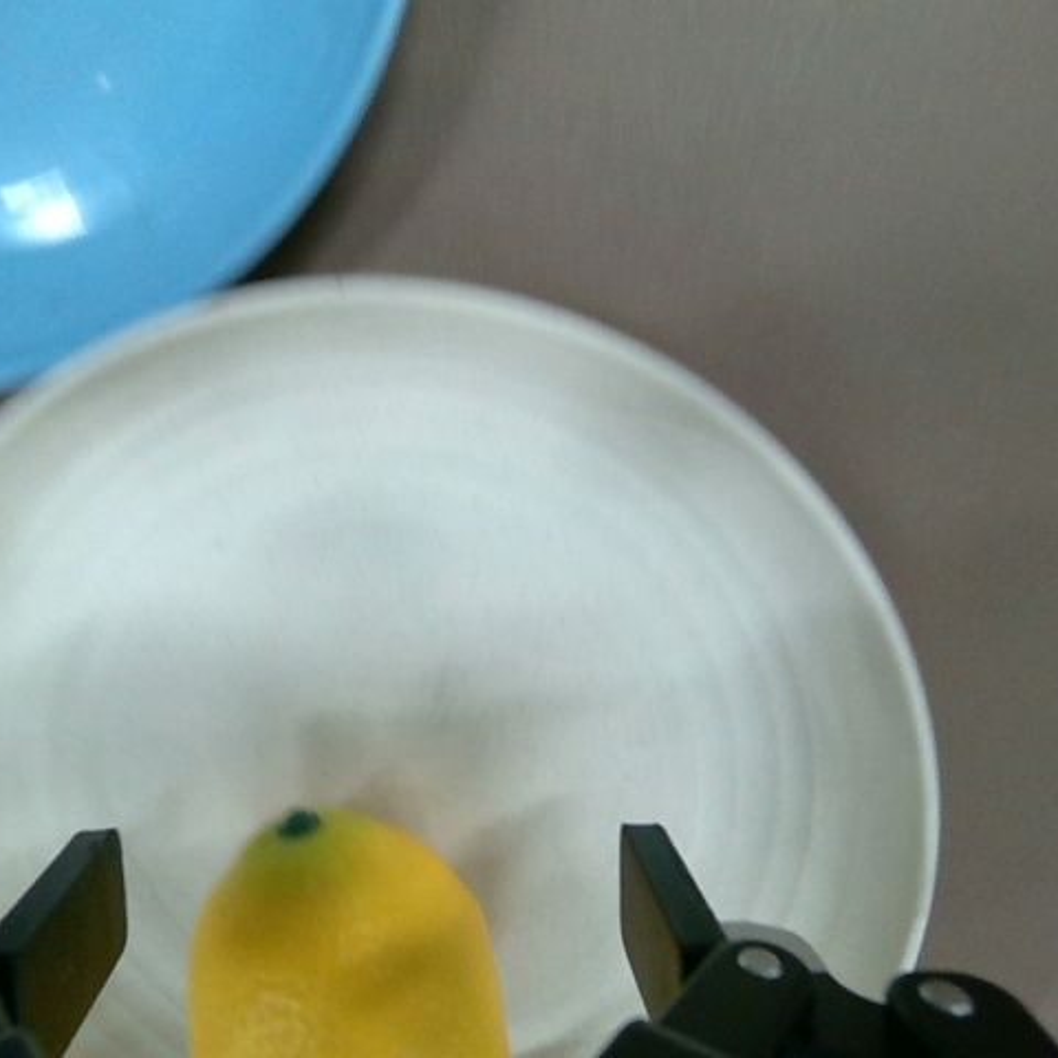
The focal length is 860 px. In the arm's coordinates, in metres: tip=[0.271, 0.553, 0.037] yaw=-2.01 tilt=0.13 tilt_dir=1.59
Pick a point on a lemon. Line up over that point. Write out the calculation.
Lemon: pixel (342, 946)
Going straight down, the gripper lands at: (374, 838)
Offset right in the picture ≈ -0.003 m
Offset up in the picture ≈ -0.012 m
Picture right, in the arm's axes = (cos(yaw), sin(yaw)) = (cos(-2.01), sin(-2.01)) = (-0.425, -0.905)
Picture up, in the arm's axes = (-sin(yaw), cos(yaw)) = (0.905, -0.425)
Move = offset right * picture right + offset up * picture up = -0.003 * (-0.425, -0.905) + (-0.012) * (0.905, -0.425) = (-0.010, 0.008) m
New position = tip + move = (0.271, 0.553) + (-0.010, 0.008) = (0.261, 0.561) m
Distance to move = sqrt((-0.010)^2 + 0.008^2) = 0.013 m
Lined up before moving (within 0.02 m)? 0.013 < 0.02, so yes
